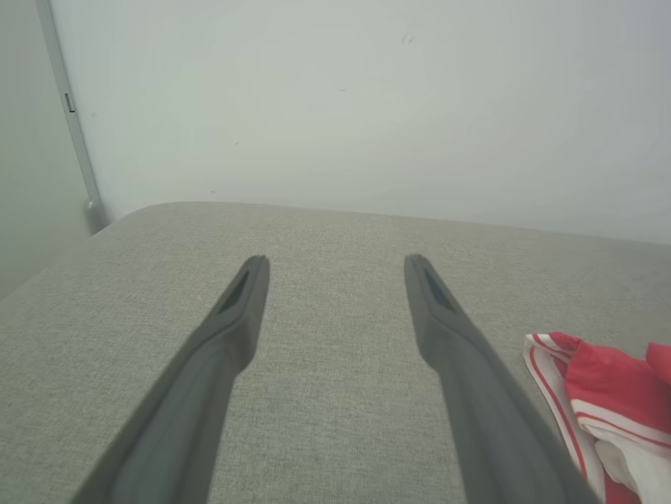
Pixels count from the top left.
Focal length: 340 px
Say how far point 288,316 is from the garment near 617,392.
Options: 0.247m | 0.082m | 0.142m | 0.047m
0.247m

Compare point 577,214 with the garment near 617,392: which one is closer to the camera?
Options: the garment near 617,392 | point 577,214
the garment near 617,392

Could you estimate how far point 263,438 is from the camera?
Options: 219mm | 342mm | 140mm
219mm

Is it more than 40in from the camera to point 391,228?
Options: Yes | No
No

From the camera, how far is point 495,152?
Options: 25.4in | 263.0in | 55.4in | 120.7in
25.4in

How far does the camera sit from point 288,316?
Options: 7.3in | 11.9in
11.9in

